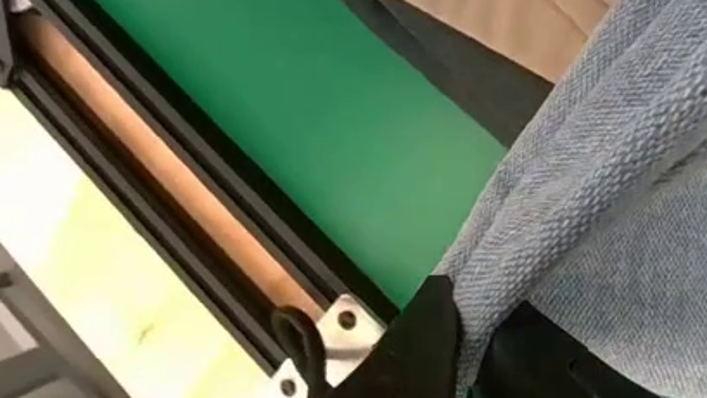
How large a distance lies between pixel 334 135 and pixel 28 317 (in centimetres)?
187.5

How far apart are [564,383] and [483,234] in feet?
0.112

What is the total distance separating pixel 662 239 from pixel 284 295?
202mm

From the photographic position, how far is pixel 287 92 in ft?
0.927

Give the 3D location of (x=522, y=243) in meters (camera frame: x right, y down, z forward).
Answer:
(0.026, 0.007, 0.084)

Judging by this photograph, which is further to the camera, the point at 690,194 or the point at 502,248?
the point at 690,194

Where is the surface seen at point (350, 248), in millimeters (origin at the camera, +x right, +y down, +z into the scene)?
(-1, 25, 282)

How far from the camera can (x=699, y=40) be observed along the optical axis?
0.078 meters

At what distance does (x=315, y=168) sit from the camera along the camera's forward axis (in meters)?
0.283

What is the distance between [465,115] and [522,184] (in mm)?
156

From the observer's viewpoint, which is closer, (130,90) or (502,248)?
(502,248)

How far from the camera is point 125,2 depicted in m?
0.319

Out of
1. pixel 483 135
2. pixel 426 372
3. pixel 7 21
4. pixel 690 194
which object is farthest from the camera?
pixel 7 21

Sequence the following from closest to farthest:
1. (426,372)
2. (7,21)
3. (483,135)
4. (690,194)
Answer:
(426,372)
(690,194)
(483,135)
(7,21)

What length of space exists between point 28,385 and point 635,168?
200.4 cm

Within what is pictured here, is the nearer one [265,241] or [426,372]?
[426,372]

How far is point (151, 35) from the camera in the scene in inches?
12.41

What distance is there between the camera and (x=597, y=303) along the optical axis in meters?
0.132

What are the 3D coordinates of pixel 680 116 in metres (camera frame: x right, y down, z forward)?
(0.047, -0.012, 0.077)

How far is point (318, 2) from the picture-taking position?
0.266 metres

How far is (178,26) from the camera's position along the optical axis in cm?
30.6

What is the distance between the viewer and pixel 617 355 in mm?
135

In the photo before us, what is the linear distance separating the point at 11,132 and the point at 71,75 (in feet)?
0.240
